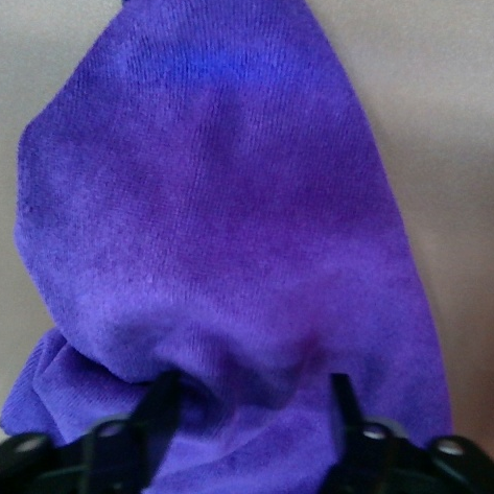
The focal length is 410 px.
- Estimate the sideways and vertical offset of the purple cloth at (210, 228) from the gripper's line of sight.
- left: 1.2 centimeters; up: 6.9 centimeters
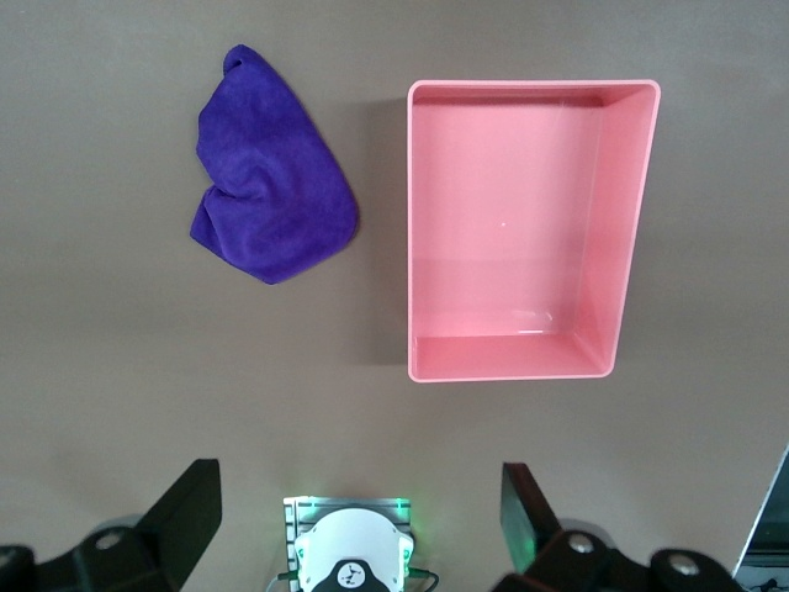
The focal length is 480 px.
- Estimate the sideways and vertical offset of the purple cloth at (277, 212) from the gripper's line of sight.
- left: 12.5 centimeters; up: 11.3 centimeters
